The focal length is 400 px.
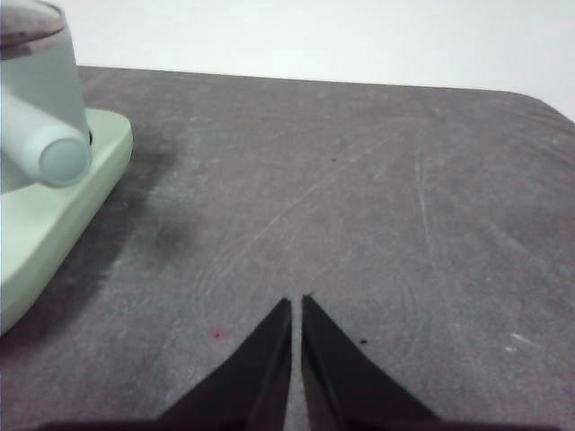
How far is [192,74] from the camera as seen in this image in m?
0.652

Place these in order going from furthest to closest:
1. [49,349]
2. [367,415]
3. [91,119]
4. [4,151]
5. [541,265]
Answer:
[91,119], [541,265], [49,349], [4,151], [367,415]

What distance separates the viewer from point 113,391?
21.2 cm

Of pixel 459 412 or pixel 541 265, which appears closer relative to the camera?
pixel 459 412

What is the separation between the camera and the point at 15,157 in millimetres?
191

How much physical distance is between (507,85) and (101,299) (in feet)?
2.221

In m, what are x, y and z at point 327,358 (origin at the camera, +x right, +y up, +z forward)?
(0.007, -0.030, 0.085)

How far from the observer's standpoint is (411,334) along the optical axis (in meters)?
0.256

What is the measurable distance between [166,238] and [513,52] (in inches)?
24.12

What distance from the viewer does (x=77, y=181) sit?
8.06 inches

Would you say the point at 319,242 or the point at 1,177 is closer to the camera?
the point at 1,177

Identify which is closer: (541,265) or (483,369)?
(483,369)

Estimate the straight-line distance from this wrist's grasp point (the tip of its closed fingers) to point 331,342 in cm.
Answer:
3.2

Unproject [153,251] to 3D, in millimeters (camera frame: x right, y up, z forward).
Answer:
(-106, -28, 303)

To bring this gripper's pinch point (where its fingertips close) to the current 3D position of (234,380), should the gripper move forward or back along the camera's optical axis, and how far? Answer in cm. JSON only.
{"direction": "back", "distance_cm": 4.6}

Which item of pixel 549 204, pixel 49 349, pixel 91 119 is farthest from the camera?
pixel 549 204

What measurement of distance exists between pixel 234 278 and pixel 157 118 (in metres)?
0.298

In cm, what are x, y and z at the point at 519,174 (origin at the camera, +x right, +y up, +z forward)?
(24.5, 4.3, 44.4)

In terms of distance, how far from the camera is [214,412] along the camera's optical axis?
0.068 m

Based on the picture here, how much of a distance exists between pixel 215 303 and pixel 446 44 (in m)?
0.568

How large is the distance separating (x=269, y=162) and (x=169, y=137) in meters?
0.123

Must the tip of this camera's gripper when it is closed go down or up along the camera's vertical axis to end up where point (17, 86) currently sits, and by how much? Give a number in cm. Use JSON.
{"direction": "up", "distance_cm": 10.4}

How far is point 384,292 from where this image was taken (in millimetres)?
284

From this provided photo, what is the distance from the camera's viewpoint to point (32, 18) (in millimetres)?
250

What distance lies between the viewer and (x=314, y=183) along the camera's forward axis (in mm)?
401

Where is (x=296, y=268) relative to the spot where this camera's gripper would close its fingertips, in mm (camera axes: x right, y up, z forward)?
(0, -10, 175)

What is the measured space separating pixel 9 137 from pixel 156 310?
0.414ft
